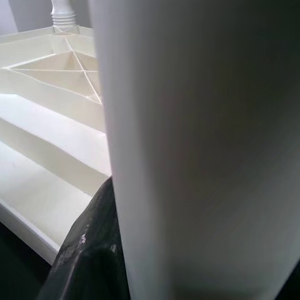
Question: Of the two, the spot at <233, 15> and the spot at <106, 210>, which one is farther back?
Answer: The spot at <106, 210>, by depth.

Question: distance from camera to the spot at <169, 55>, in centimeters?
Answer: About 4.3 centimetres.

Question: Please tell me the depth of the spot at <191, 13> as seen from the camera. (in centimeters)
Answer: Close to 3.9 centimetres.

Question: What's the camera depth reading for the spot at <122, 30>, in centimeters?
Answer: Roughly 4.4 centimetres.

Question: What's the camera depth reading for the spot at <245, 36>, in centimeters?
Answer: Estimated at 4.0 centimetres.

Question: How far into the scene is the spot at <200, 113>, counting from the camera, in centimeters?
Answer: I'd estimate 4.6 centimetres.

